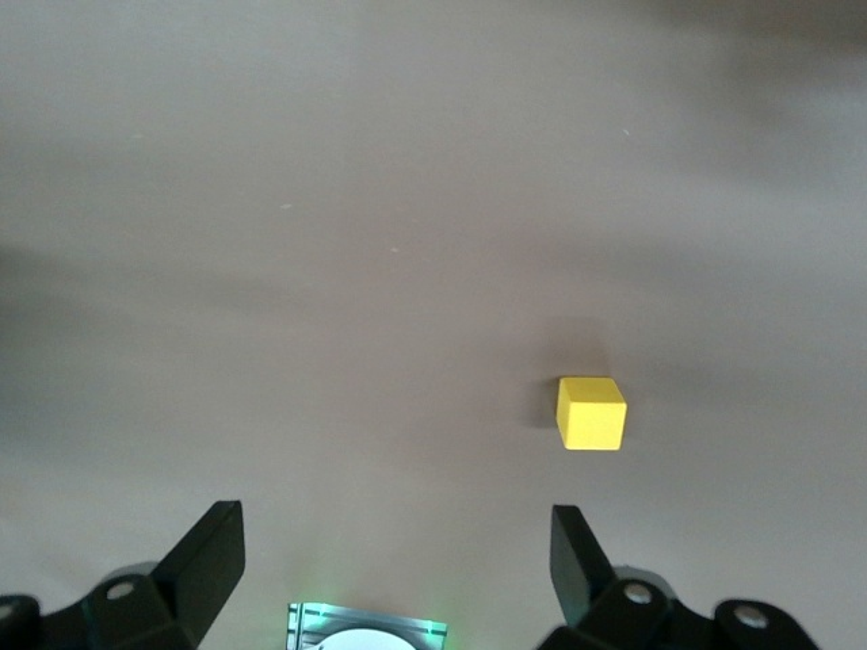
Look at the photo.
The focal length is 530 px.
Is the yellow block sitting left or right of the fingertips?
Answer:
right
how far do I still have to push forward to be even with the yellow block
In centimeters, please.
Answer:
29.5 centimeters
